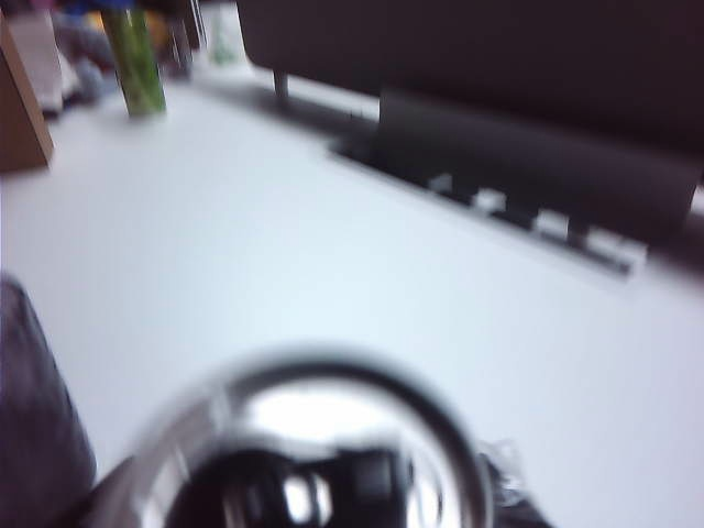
Which is closer to where the photo was taken from, the surface at (491,172) or the surface at (384,264)? -> Should be the surface at (384,264).
How far from the camera would you say the surface at (351,414) is? -> It's 0.247 m away.
Please estimate how far the surface at (678,80) lies from the surface at (384,264). -> About 0.266 m.
What is the distance between the camera and the surface at (289,182)? -> It's 0.530 m away.
Range to the surface at (228,274)? -> It's 0.385 m away.
Give me the range from the camera to the surface at (471,140). -> Close to 0.525 m.
Estimate the distance between the camera and the surface at (678,80). -> The surface at (678,80) sits about 0.385 m away.
